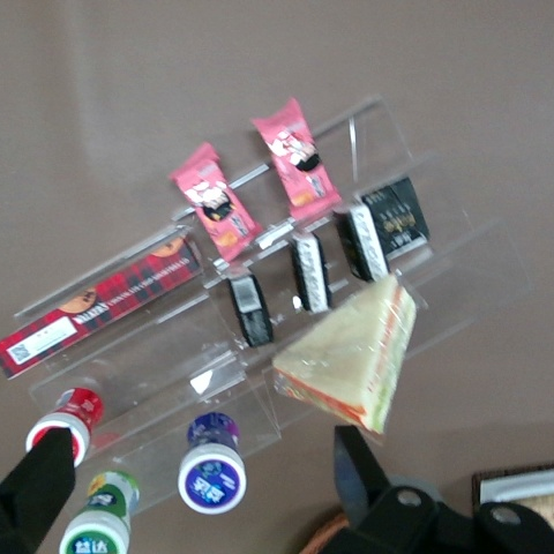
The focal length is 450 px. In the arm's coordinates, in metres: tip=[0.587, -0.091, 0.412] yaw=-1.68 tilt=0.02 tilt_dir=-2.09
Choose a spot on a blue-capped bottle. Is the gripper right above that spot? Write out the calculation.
Blue-capped bottle: pixel (211, 468)
Where the gripper would land: (224, 275)
Offset right in the image ≈ -0.011 m
Offset up in the image ≈ -0.130 m
Image right, in the arm's axes = (cos(yaw), sin(yaw)) = (cos(-1.68), sin(-1.68)) = (-0.109, -0.994)
Image up, in the arm's axes = (-sin(yaw), cos(yaw)) = (0.994, -0.109)
Move = offset right * image right + offset up * image up = -0.011 * (-0.109, -0.994) + (-0.130) * (0.994, -0.109) = (-0.128, 0.025) m
New position = tip + move = (0.587, -0.091) + (-0.128, 0.025) = (0.459, -0.066) m
Distance to move = sqrt((-0.128)^2 + 0.025^2) = 0.130 m
Lined up (within 0.02 m)? 0.130 >= 0.02, so no
